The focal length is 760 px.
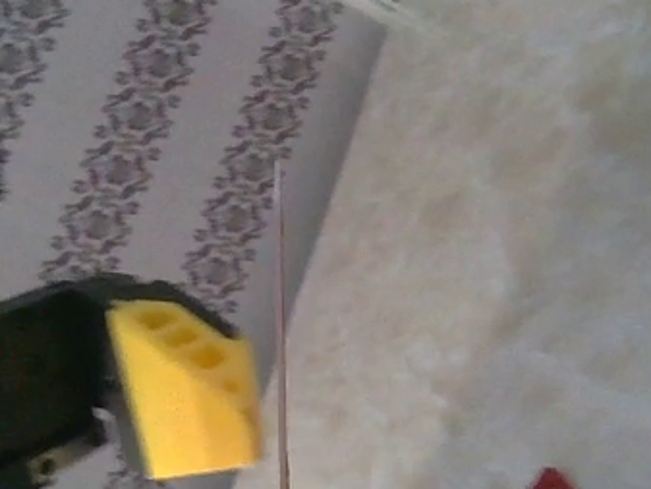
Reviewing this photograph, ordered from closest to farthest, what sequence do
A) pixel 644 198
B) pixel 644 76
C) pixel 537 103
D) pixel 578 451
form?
pixel 578 451, pixel 644 198, pixel 644 76, pixel 537 103

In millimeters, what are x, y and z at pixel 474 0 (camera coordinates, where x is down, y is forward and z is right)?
(-205, 661, 125)

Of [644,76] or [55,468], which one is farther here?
[644,76]

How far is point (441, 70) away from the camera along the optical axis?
667 millimetres

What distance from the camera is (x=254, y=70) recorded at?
0.834m

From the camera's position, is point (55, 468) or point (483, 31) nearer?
point (55, 468)

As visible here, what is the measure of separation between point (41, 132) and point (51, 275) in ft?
0.464

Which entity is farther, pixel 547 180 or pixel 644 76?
pixel 547 180

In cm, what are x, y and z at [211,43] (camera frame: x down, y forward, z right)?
(-21.3, 81.6, -12.2)

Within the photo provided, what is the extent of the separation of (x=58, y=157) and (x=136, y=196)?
0.085m

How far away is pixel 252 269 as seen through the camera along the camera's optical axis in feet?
2.695

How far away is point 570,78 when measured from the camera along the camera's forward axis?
0.494 metres

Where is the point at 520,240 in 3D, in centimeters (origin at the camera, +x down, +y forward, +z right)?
(-0.2, 47.5, 11.9)

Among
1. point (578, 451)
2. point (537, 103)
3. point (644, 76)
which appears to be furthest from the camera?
point (537, 103)

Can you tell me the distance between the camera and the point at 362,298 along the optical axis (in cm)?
63.5

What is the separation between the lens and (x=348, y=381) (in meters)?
0.601

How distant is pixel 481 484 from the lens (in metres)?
0.419

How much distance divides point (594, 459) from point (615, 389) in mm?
34

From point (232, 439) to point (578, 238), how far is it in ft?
0.947

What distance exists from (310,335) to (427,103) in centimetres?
23.1

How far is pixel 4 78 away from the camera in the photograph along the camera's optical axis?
72.8 cm

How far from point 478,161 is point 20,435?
1.328ft

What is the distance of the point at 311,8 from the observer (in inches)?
34.08
